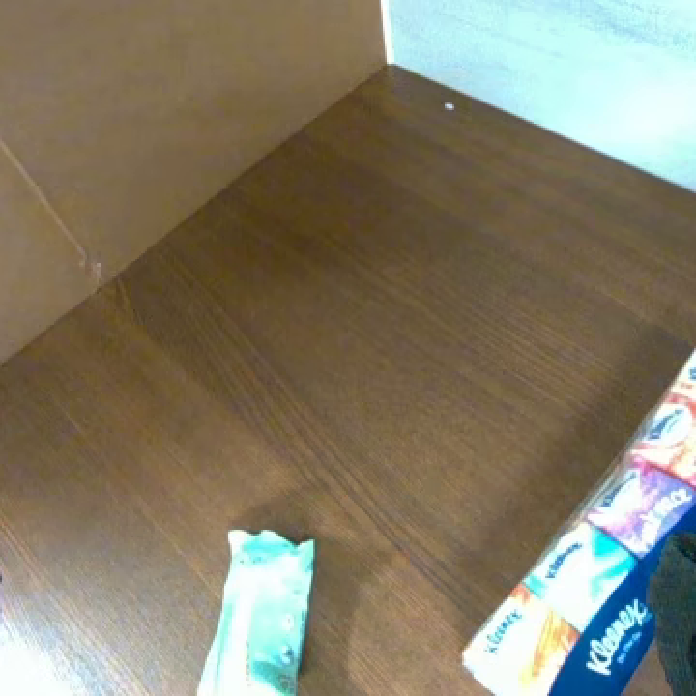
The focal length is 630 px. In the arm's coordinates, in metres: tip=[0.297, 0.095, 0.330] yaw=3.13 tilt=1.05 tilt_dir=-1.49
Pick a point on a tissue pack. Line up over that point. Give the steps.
Tissue pack: at (638, 532)
Where the gripper would land: below the picture
Error right in the picture ≈ 0.126 m
Error up in the picture ≈ 0.087 m
Picture right, in the arm's axes = (cos(yaw), sin(yaw)) = (cos(3.13), sin(3.13)) = (-1.000, 0.012)
Picture up, in the arm's axes = (-sin(yaw), cos(yaw)) = (-0.012, -1.000)
Move = error right × picture right + error up × picture up = 0.126 × (-1.000, 0.012) + 0.087 × (-0.012, -1.000) = (-0.127, -0.085) m
New position = tip + move = (0.297, 0.095) + (-0.127, -0.085) = (0.170, 0.010) m
Length of the move = √((-0.127)² + (-0.085)²) = 0.153 m
Already lined up (within 0.02 m)? 0.153 ≥ 0.02, so no
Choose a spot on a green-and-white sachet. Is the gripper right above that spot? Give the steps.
Green-and-white sachet: at (261, 609)
Where the gripper would land: below the picture
Error right in the picture ≈ -0.099 m
Error up in the picture ≈ 0.056 m
Picture right, in the arm's axes = (cos(yaw), sin(yaw)) = (cos(3.13), sin(3.13)) = (-1.000, 0.012)
Picture up, in the arm's axes = (-sin(yaw), cos(yaw)) = (-0.012, -1.000)
Move = error right × picture right + error up × picture up = -0.099 × (-1.000, 0.012) + 0.056 × (-0.012, -1.000) = (0.098, -0.057) m
New position = tip + move = (0.297, 0.095) + (0.098, -0.057) = (0.395, 0.038) m
Length of the move = √(0.098² + (-0.057)²) = 0.113 m
Lined up (within 0.02 m)? 0.113 ≥ 0.02, so no
